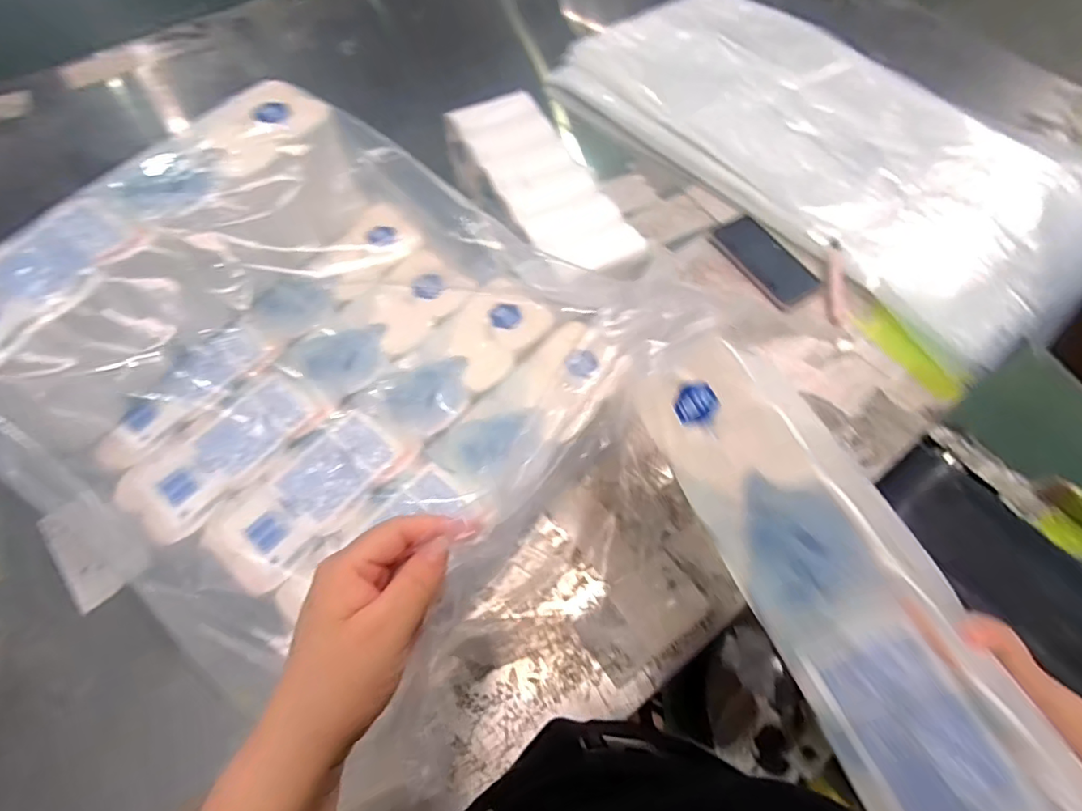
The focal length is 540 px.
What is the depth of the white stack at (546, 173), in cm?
77.0
